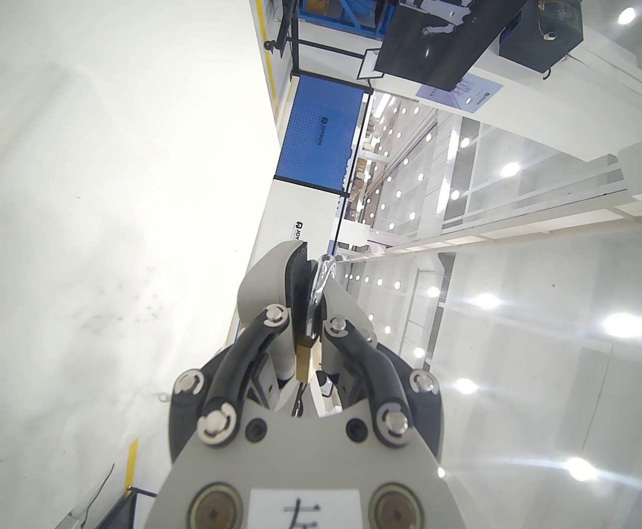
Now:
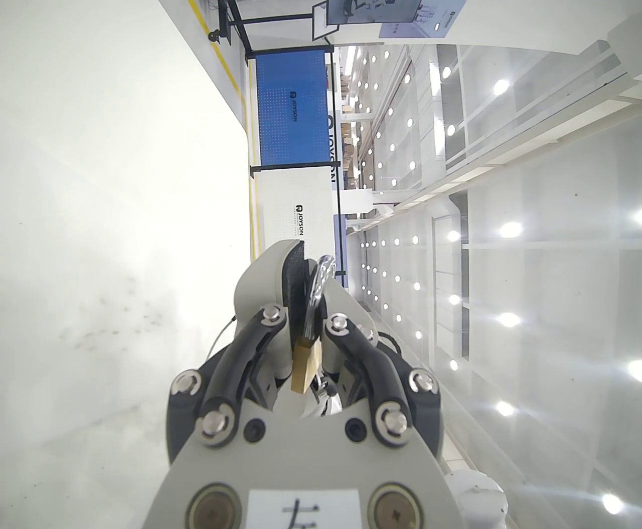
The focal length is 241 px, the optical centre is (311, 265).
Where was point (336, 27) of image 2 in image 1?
[381, 74]
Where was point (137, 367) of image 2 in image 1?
[126, 356]
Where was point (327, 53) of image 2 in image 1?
[366, 94]
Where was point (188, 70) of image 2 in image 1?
[255, 85]
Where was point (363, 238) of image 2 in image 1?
[349, 269]
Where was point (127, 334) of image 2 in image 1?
[129, 322]
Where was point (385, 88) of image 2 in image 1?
[406, 139]
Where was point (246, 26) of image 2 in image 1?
[300, 46]
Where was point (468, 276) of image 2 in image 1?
[437, 333]
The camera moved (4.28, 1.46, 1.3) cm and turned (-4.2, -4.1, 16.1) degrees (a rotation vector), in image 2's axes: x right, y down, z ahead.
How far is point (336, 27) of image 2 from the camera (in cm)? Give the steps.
Match in image 1: (381, 74)
Lens distortion: too large to triangulate
Depth by eye: about 221.0 cm
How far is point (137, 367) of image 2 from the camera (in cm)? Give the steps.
Match in image 1: (126, 356)
Lens distortion: too large to triangulate
Depth by eye: about 24.7 cm
